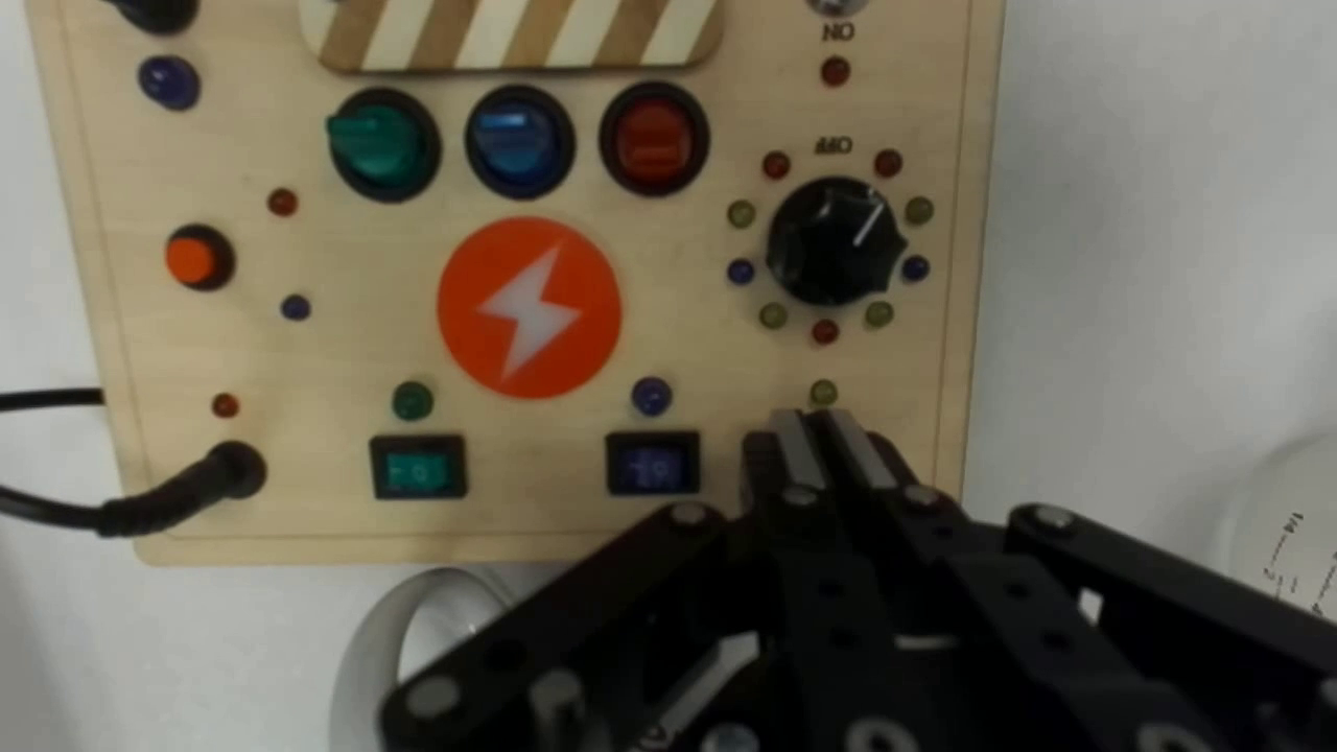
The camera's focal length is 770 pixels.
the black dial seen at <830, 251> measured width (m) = 0.026
